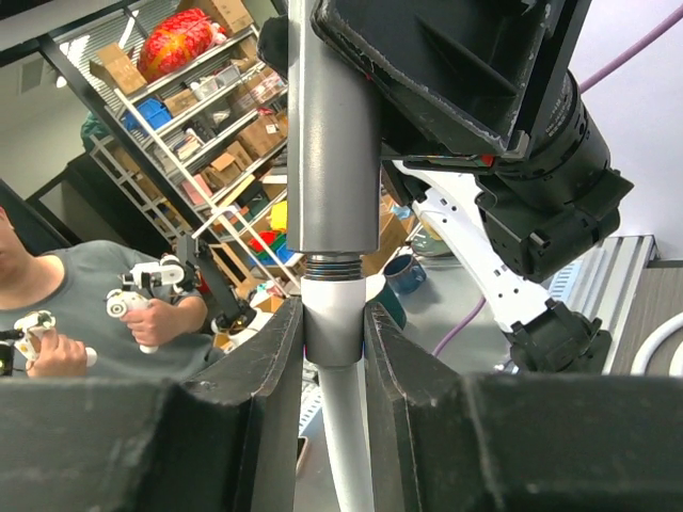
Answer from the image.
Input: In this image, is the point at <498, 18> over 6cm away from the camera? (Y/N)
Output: Y
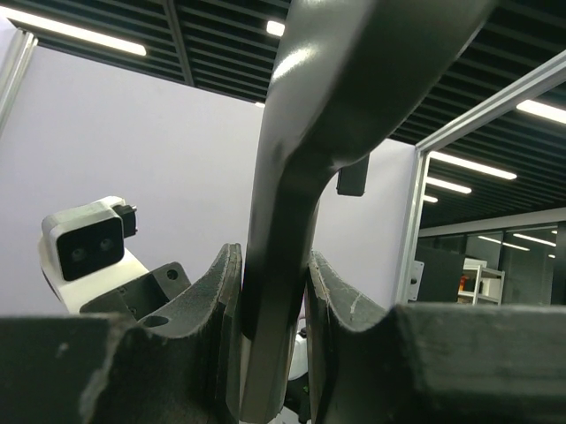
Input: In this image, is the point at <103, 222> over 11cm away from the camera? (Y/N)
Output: Y
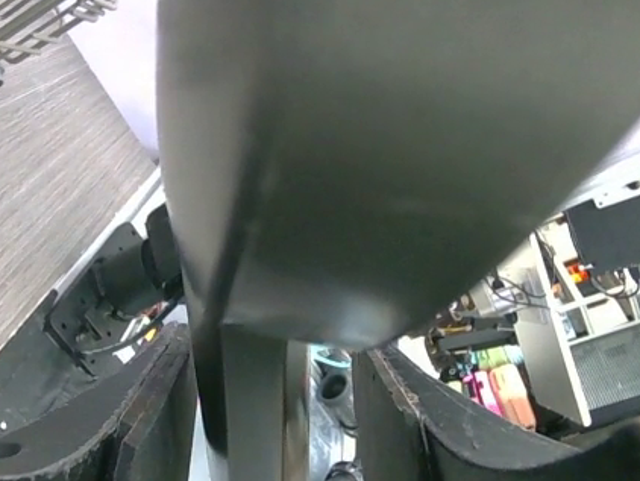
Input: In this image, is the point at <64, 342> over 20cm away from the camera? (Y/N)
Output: Y
